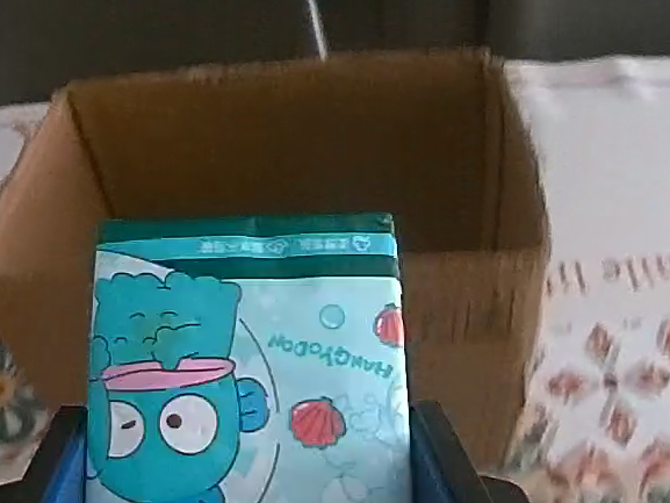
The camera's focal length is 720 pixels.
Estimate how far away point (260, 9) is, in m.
0.624
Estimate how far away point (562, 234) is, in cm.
43.8
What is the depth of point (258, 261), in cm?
11.6
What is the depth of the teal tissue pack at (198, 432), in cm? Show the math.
Physical span ≈ 4.9 cm
Edges: (86, 435), (408, 427)
Span in pixels = √((408 - 86)² + (435 - 427)²) = 322 px
Depth = focal length × physical span / span in pixels = 720 × 4.9 / 322 = 11.0 cm
